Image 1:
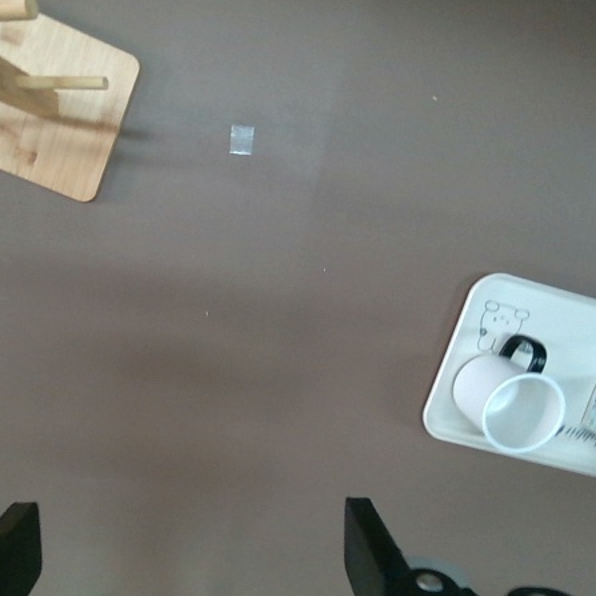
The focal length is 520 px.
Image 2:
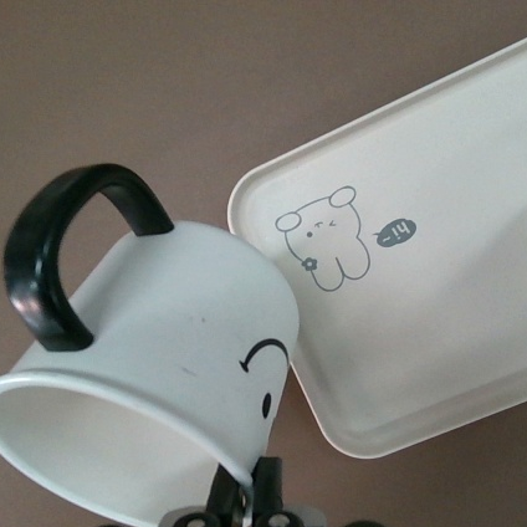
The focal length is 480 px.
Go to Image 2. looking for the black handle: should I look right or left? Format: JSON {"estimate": "left"}
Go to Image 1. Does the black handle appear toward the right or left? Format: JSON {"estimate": "right"}
